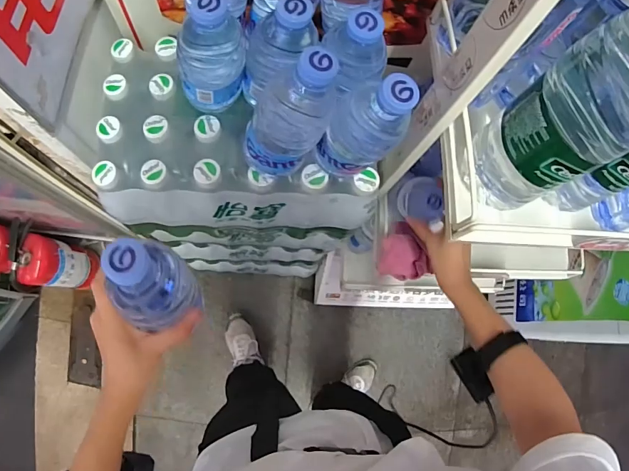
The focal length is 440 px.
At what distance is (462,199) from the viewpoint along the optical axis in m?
0.440

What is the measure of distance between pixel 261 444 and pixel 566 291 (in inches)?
36.42

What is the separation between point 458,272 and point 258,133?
30.1 cm

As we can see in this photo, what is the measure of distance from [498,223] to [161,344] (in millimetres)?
354

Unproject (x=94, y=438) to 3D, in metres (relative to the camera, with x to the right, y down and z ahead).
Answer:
(-0.196, 0.190, 0.334)

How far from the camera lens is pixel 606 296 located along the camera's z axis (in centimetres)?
84.0

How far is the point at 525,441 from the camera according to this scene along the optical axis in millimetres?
385

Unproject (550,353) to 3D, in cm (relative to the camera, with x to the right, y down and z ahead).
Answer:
(98.1, 48.5, 157.6)

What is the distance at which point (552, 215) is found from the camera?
0.453 meters

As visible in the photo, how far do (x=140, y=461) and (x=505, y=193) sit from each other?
1.593 feet

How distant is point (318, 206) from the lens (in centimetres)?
56.3

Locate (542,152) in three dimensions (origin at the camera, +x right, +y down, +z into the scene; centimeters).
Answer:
(18.2, -6.3, 31.0)

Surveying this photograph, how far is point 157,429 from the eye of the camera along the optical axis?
131.7 cm

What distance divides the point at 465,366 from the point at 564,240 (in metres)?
0.189

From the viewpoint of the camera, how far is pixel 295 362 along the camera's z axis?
1.425 meters

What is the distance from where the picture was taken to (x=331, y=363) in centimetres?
143.8

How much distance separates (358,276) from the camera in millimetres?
1027
